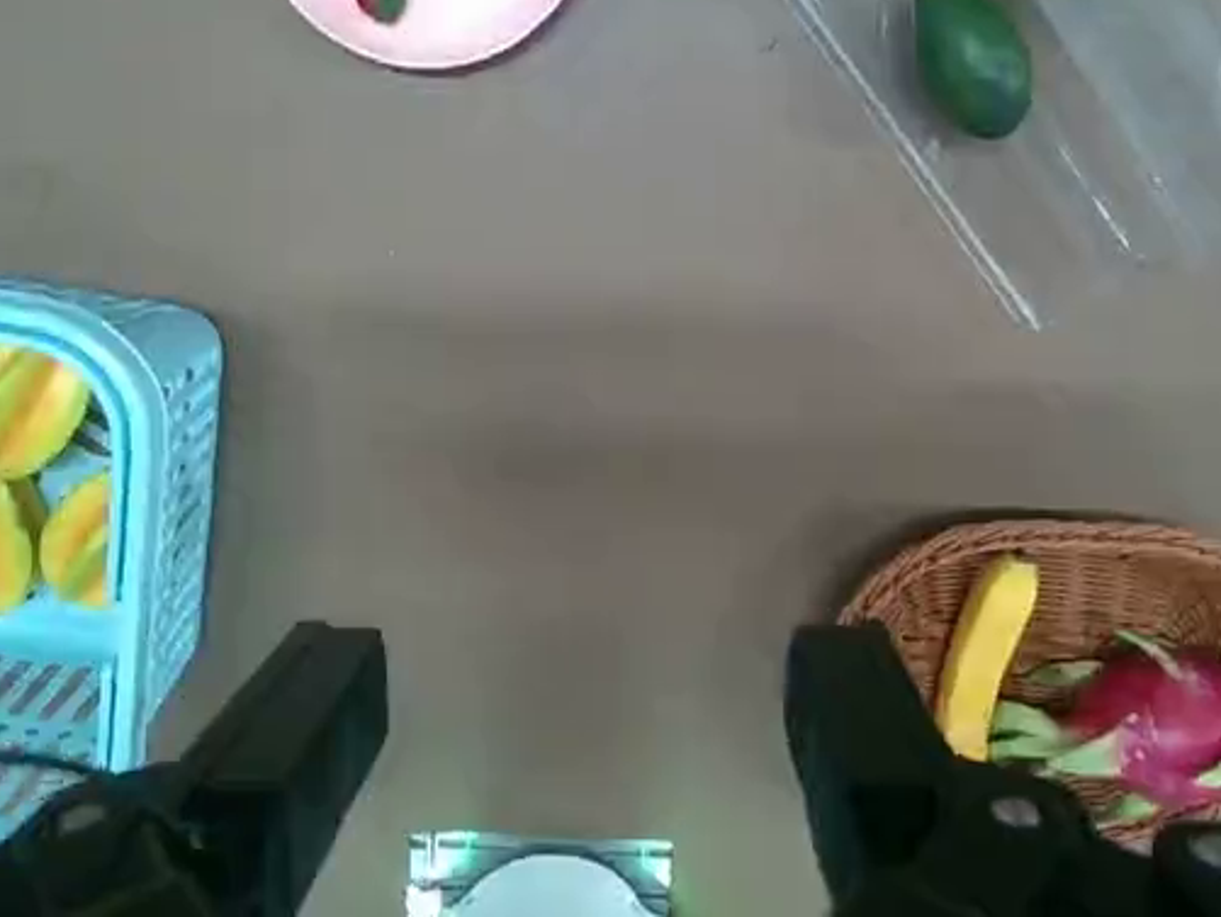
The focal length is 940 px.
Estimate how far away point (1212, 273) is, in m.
0.63
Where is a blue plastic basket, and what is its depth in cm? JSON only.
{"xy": [59, 679], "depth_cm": 61.3}
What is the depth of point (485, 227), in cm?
60.3
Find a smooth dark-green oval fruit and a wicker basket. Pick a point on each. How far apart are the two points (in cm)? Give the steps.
Smooth dark-green oval fruit: at (974, 59), depth ≈ 51.1 cm
Wicker basket: at (1151, 577), depth ≈ 66.0 cm
Offset across the image ≈ 36.6 cm
Depth offset = 66.0 - 51.1 = 14.9 cm
Straight-line distance = √(offset across the image² + depth offset²) = √(36.6² + 14.9²) = 39.5 cm
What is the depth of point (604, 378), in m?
0.63
